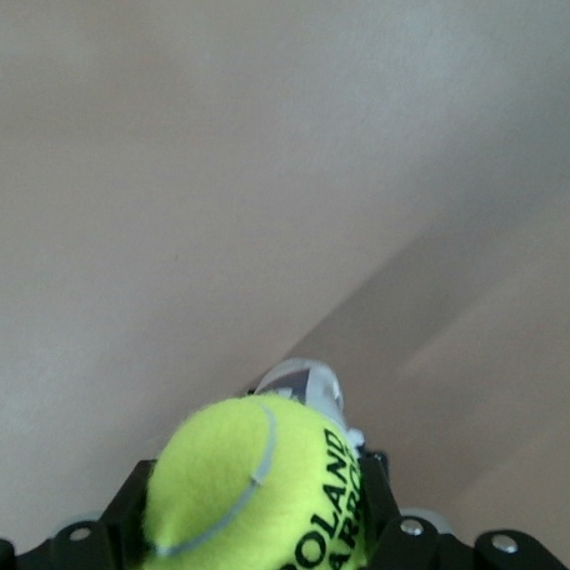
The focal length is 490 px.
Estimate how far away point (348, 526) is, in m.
0.119
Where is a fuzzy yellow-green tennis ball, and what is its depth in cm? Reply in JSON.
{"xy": [253, 518], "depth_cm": 11.2}
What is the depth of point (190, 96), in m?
0.391
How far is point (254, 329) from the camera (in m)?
0.423
